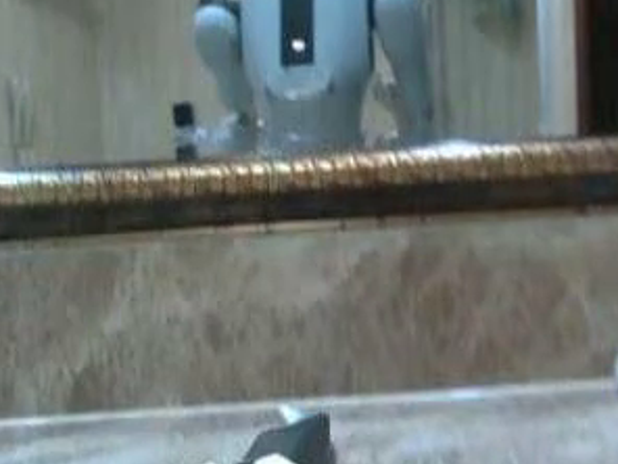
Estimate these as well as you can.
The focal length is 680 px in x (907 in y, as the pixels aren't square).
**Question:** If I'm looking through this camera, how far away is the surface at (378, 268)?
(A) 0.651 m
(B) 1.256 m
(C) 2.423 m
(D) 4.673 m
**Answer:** A

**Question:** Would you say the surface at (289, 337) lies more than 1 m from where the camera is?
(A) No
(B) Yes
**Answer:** A

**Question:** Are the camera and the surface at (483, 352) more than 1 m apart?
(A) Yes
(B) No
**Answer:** B

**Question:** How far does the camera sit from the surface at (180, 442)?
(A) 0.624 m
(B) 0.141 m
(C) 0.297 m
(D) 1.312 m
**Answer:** A

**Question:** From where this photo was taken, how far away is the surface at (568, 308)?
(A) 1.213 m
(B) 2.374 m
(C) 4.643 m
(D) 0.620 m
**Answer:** D

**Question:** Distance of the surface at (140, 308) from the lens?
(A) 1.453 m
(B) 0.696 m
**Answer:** B

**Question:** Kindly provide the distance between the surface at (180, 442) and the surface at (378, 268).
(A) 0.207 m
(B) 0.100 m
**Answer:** A

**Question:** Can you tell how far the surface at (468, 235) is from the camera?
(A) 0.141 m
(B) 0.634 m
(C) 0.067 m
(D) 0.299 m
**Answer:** B

